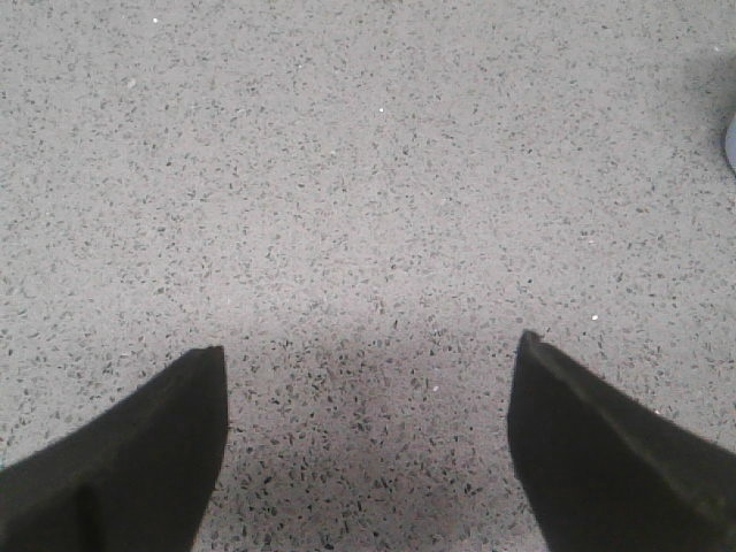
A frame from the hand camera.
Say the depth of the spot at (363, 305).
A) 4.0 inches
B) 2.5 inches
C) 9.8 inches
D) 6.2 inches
C) 9.8 inches
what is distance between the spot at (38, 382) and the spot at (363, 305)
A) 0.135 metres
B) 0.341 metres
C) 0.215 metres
A) 0.135 metres
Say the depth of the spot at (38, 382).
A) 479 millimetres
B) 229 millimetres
B) 229 millimetres
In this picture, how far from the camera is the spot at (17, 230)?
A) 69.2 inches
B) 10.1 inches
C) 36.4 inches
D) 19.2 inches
B) 10.1 inches
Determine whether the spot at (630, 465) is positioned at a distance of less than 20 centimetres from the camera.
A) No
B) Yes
B) Yes
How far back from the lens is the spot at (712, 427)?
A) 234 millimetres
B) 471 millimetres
A) 234 millimetres
